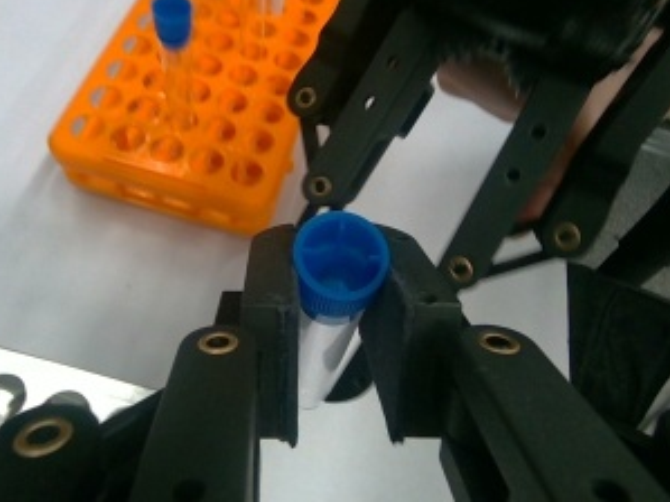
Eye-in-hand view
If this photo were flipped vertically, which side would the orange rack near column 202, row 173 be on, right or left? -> left
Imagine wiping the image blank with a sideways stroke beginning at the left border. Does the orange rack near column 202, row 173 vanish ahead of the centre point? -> yes
